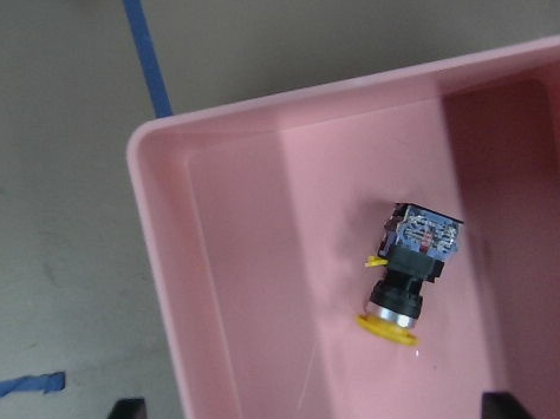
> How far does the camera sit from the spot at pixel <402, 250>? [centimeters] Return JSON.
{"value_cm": 30.3}
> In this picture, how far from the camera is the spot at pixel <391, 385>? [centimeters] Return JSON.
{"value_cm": 33.8}
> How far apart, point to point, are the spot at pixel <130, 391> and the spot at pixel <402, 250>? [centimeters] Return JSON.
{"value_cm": 18.5}
